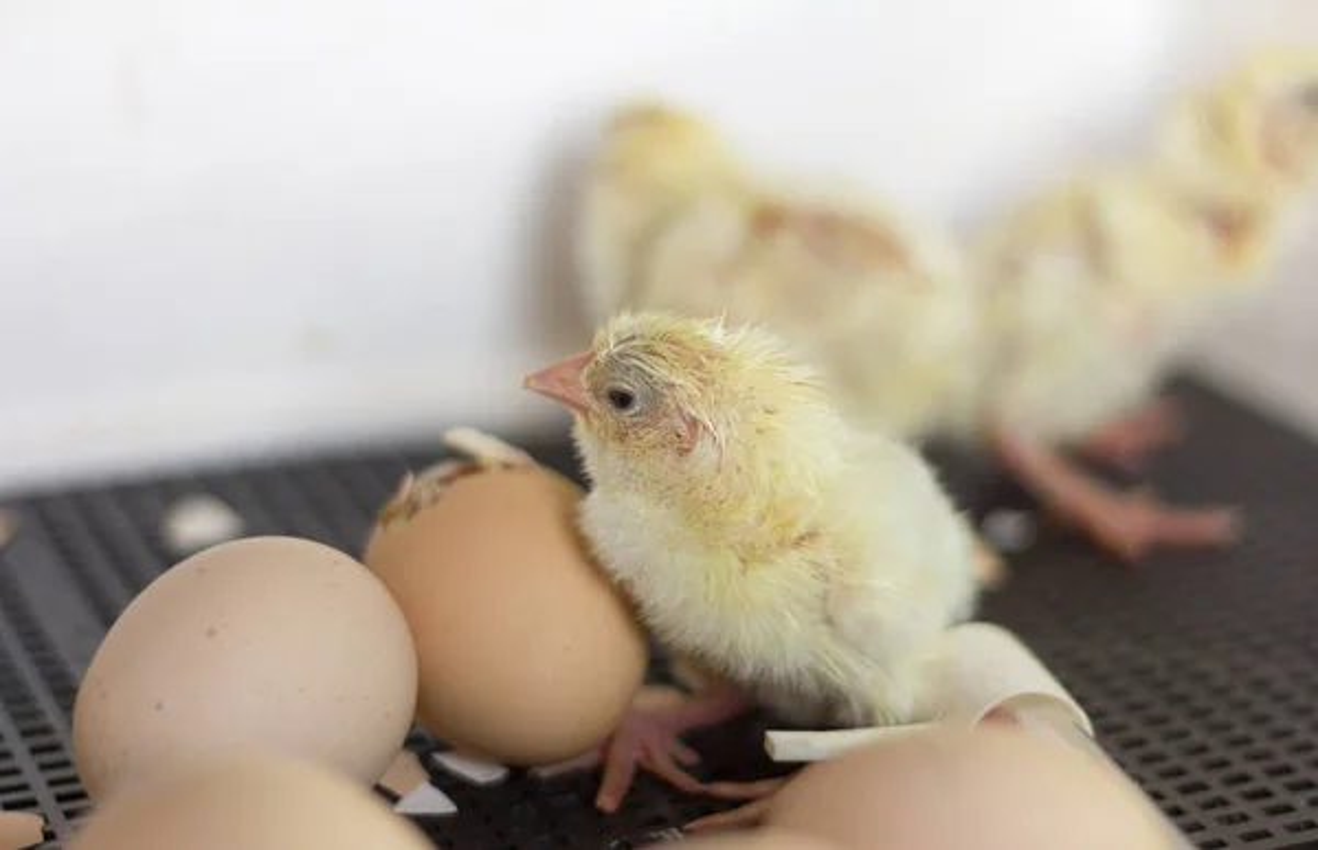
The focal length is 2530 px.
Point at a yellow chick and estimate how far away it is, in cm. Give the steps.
Position in the image: (758, 532)
Edge pixels: (613, 321), (886, 721)
Apparent span = √((886 − 613)² + (721 − 321)²) = 484 px
Real span ≈ 6.9 cm
Depth = focal length × real span / apparent span = 2530 × 6.9 / 484 = 36.1 cm
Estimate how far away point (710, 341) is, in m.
0.356
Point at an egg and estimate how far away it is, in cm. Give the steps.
Position in the image: (249, 666)
Edge pixels: (73, 710), (407, 635)
Apparent span = √((407 − 73)² + (710 − 635)²) = 342 px
Real span ≈ 4.5 cm
Depth = focal length × real span / apparent span = 2530 × 4.5 / 342 = 33.3 cm
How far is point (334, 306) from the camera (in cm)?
50.8
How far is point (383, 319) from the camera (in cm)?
51.4
